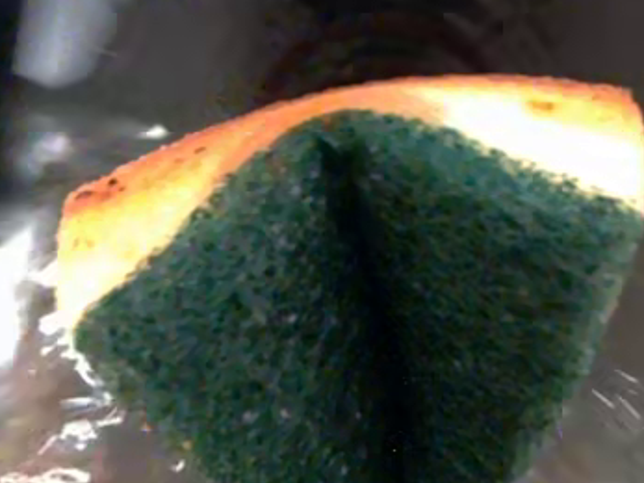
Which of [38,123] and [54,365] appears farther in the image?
[54,365]

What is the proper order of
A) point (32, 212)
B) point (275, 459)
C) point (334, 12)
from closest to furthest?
1. point (275, 459)
2. point (334, 12)
3. point (32, 212)

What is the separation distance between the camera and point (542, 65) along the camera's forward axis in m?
0.113

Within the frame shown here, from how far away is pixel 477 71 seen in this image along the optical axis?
0.114 metres

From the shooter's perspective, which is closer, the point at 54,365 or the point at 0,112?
the point at 0,112

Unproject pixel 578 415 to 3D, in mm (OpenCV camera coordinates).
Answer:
(63, 43, 143)

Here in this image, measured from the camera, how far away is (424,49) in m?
0.114

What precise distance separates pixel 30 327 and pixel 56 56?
0.062 metres

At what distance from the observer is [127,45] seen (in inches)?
4.67

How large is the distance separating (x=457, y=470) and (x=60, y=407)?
12.0 cm

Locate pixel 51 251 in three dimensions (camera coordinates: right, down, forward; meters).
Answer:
(-0.058, 0.002, 0.136)

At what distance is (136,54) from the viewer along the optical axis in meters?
0.119

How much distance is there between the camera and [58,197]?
0.131 meters

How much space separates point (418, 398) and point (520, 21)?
0.079m

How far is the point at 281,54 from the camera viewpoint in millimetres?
117

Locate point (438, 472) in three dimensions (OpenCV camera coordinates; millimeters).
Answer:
(12, 24, 62)

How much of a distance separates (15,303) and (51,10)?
64mm

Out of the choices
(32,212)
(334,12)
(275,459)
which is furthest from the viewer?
(32,212)

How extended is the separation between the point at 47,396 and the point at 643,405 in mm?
144

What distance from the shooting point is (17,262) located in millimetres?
138

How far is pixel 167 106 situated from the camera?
122 millimetres

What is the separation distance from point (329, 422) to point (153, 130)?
0.081 meters

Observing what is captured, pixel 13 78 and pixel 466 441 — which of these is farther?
pixel 13 78
